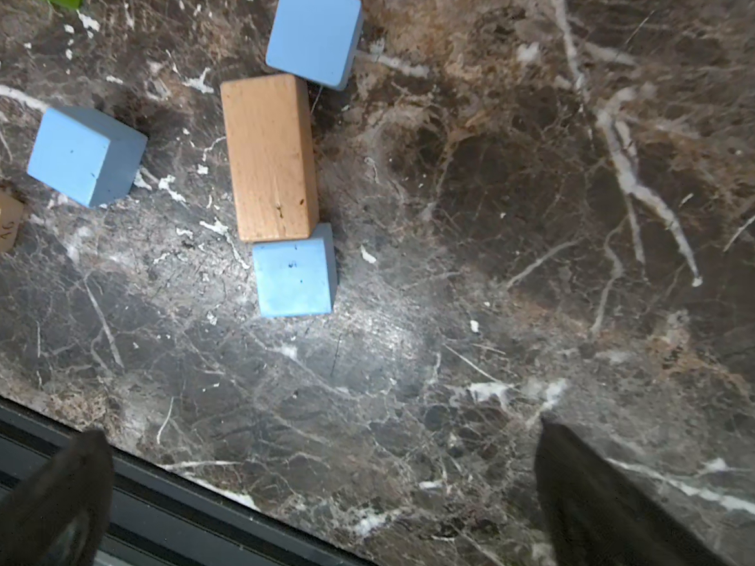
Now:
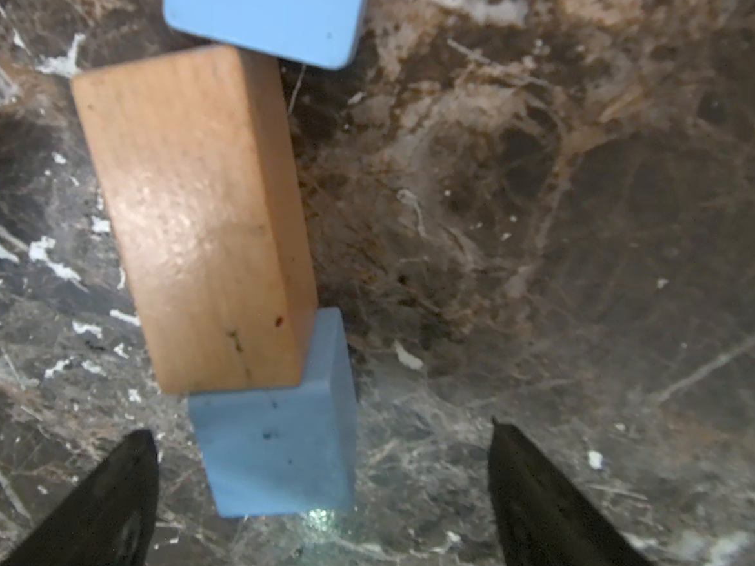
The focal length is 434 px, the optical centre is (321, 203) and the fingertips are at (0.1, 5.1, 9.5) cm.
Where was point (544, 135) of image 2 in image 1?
[438, 132]
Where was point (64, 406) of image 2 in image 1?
[161, 284]
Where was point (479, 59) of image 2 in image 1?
[406, 92]
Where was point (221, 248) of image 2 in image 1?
[278, 165]
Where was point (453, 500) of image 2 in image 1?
[392, 354]
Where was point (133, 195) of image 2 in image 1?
[240, 137]
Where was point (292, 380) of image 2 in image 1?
[305, 234]
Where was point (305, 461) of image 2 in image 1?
[309, 282]
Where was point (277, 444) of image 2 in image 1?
[295, 270]
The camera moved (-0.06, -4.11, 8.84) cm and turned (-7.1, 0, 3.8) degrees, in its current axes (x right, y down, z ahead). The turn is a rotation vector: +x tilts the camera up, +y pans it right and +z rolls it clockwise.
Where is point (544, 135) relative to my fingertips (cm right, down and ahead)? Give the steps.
In image 1: (438, 132)
Lens distortion: small
Without the rotation = (438, 132) rotated by (7.1, 0, -3.8) degrees = (435, 67)
Disparity in x = 435 - 544 = -109 px
Pixels from centre = 435 - 321 = 114 px
Depth = (focal length * move right - pixels from centre * move ahead) / disparity = (434 * (-0.06) - 114 * 8.84) / (-109) = (-26.04 - 1007.76) / (-109) = -1033.8 / (-109) = 9.5 cm
Right of the camera = (x - centre x) * depth / focal length = (544 - 321) * 9.5 / 434 = 4.9 cm
Down from the camera = (y - centre y) * depth / focal length = (135 - 203) * 9.5 / 434 = -1.5 cm
Offset = (right, down, depth) - fingertips = (4.9, -1.5, 9.5) - (0.1, 5.1, 9.5) = (4.8, -6.6, 0.0) cm
Is that point where the fingertips would close? no
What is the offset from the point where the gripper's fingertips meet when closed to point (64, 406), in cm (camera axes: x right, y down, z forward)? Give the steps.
In image 1: (161, 284)
Lens distortion: small
Without the rotation = (161, 284) rotated by (7.1, 0, -3.8) degrees = (168, 240)
Disparity in y = 240 - 406 = -166 px
Pixels from centre = 240 - 203 = 37 px
Depth = (focal length * move down - pixels from centre * move ahead) / disparity = (434 * (-4.11) - 37 * 8.84) / (-166) = (-1783.74 - 327.08) / (-166) = -2110.82 / (-166) = 12.7 cm
Right of the camera ~ -7.5 cm
Down from the camera ~ 5.6 cm
Offset = (right, down, depth) - fingertips = (-7.5, 5.6, 12.7) - (0.1, 5.1, 9.5) = (-7.6, 0.5, 3.2) cm
Is that point where the fingertips would close? no
